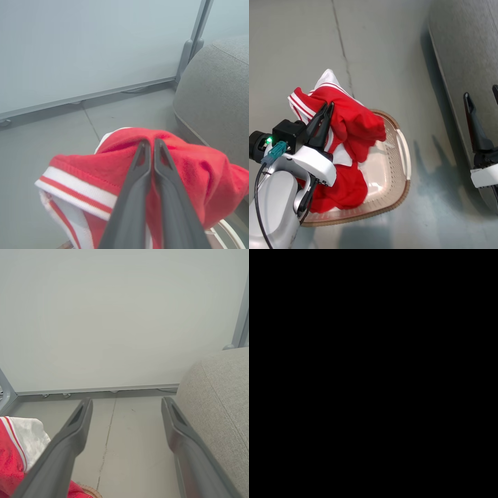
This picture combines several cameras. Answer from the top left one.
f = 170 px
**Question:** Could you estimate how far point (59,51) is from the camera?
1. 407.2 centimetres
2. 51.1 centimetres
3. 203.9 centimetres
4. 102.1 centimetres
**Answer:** 2

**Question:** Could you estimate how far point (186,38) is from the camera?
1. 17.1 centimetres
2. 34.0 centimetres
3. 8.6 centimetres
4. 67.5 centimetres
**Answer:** 4

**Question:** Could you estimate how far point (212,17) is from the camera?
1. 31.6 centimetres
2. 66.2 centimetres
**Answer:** 2

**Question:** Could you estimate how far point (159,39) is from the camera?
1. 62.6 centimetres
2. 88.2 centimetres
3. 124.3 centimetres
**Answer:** 1

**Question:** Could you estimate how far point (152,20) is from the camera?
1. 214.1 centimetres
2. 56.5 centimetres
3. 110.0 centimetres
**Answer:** 2

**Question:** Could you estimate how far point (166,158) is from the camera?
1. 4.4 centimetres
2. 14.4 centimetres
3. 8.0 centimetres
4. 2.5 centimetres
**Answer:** 3

